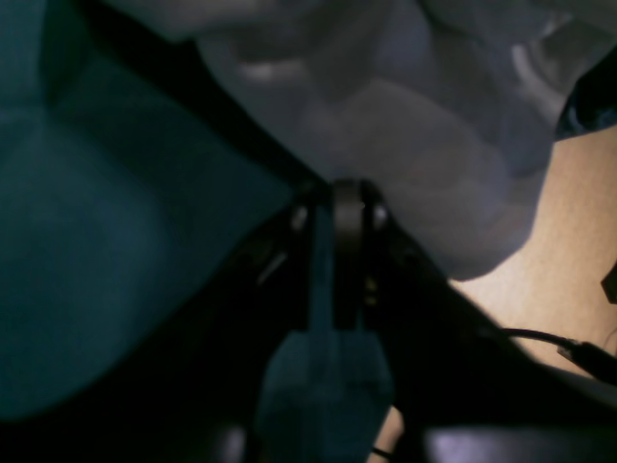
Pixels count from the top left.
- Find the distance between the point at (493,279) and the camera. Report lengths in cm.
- about 109.9 cm
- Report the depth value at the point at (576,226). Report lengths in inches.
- about 48.4 in
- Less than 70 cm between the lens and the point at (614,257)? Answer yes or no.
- no
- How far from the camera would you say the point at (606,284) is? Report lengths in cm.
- about 128.2 cm
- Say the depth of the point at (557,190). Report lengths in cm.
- about 120.0 cm
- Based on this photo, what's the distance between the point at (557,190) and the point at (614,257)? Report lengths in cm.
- about 42.3 cm
